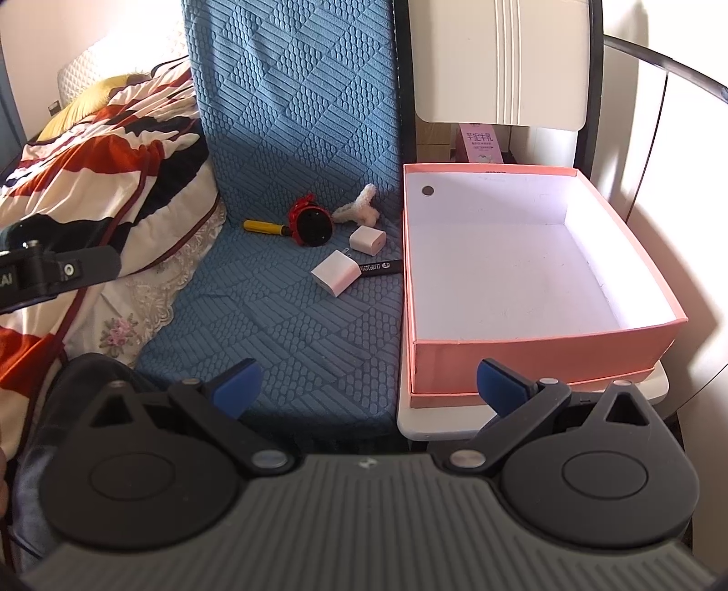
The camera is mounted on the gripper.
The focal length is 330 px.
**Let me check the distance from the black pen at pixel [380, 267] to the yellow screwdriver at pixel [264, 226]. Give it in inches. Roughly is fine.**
~10 inches

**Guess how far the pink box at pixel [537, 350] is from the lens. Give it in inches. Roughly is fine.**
~10 inches

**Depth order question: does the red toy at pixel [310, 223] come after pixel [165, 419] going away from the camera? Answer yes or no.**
yes

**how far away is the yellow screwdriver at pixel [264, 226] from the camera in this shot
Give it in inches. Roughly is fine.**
~24 inches

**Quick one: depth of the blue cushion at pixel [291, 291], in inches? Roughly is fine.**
~19 inches

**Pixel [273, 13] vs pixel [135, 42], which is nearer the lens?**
pixel [273, 13]

